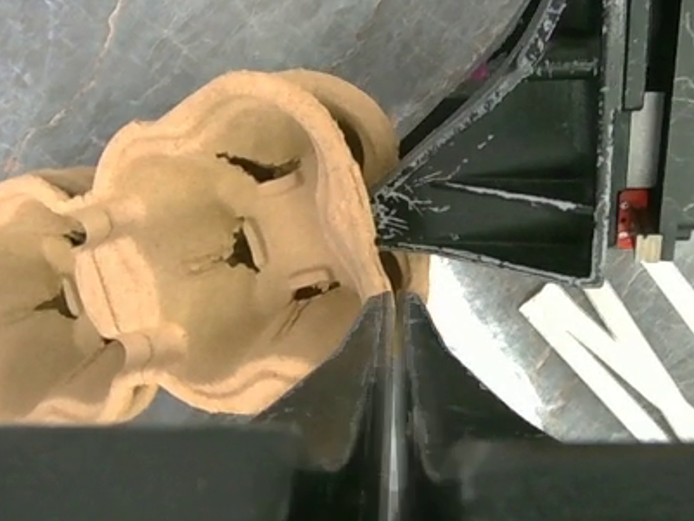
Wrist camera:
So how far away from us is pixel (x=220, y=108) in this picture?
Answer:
~8.5 in.
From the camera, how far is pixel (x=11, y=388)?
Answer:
~12.1 in.
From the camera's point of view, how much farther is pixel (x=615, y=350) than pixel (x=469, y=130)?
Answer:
~7.0 in.
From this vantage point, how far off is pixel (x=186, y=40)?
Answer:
~15.2 in.
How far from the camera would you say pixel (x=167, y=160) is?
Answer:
~9.1 in.
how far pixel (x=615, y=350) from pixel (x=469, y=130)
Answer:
~8.9 in.
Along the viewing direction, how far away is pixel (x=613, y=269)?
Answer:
~14.1 in.
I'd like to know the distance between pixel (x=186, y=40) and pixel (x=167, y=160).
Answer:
~7.2 in.
